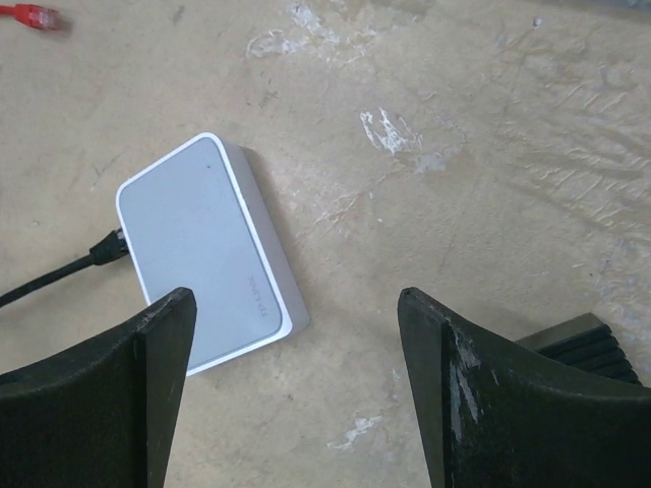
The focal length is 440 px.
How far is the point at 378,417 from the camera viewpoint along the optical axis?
0.642 ft

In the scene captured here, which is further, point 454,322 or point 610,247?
point 610,247

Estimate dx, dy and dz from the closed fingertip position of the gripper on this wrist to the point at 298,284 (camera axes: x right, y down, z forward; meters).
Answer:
(-0.003, -0.009, 0.064)

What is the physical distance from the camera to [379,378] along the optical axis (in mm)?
196

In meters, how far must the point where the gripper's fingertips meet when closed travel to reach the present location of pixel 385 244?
0.068

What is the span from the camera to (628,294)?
0.545 feet

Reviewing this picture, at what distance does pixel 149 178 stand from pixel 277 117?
0.070 metres

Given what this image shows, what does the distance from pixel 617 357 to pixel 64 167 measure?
299 mm

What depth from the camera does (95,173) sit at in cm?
26.0

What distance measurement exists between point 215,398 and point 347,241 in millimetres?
108

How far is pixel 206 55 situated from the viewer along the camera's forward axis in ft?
0.769

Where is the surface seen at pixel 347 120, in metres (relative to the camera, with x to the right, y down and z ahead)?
(0.010, -0.057, 0.206)

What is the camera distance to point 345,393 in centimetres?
20.2

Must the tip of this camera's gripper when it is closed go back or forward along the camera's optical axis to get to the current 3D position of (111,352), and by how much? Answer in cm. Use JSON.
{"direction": "back", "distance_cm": 5.3}

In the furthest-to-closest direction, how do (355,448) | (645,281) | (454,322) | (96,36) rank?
(96,36), (355,448), (645,281), (454,322)

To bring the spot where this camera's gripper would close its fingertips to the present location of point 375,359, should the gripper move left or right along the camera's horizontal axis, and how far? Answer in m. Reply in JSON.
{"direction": "right", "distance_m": 0.032}

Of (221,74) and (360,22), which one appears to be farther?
(221,74)

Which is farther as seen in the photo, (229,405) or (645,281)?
(229,405)

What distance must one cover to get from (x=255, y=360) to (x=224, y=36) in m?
0.169

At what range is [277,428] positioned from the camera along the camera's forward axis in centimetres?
21.3

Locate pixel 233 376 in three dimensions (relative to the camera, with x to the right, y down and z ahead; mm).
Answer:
(-47, 68, 222)

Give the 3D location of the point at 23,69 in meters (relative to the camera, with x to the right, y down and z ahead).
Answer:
(-0.203, -0.118, 0.286)

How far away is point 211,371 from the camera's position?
227 millimetres

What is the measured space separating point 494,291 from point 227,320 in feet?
0.377

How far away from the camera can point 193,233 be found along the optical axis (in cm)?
20.5

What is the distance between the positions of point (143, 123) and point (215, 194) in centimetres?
8.4

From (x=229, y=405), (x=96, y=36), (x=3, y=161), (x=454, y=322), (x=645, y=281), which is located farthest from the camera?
(x=3, y=161)
